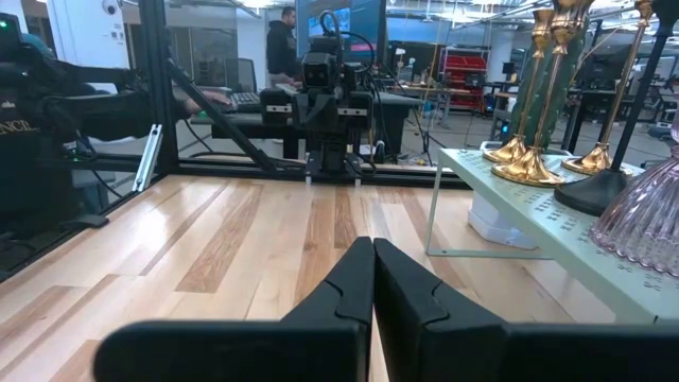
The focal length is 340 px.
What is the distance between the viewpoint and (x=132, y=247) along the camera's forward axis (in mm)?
456

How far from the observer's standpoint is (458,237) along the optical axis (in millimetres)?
545

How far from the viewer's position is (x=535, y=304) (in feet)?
1.295

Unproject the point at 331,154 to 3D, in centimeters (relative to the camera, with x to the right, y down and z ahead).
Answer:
(-1.9, -8.6, 74.9)

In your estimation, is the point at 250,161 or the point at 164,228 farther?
the point at 250,161

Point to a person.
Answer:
[282, 39]

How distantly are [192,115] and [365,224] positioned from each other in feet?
1.539

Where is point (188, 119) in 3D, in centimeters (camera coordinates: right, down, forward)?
(-33.3, -16.4, 75.9)

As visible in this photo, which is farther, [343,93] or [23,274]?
[343,93]

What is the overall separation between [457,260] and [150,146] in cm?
60.7

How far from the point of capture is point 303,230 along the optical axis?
53.5 cm

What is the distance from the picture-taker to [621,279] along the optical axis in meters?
0.166

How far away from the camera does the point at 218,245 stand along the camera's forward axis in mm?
477

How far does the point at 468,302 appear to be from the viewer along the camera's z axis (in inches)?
2.56

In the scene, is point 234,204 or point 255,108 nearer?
point 234,204

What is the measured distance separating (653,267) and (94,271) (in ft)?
1.651

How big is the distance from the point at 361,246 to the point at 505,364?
0.061m

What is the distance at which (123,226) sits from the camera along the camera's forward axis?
50.8 centimetres
